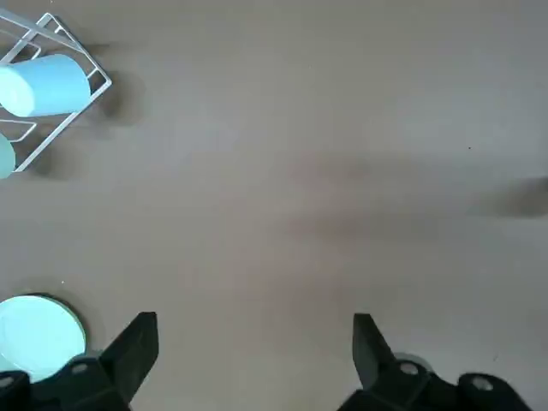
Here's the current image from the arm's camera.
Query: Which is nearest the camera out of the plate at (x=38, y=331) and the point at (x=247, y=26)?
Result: the point at (x=247, y=26)
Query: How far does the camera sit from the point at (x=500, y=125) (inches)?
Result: 21.4 in
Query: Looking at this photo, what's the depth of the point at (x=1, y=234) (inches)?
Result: 23.2 in
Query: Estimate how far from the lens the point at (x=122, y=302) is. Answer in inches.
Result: 24.0 in
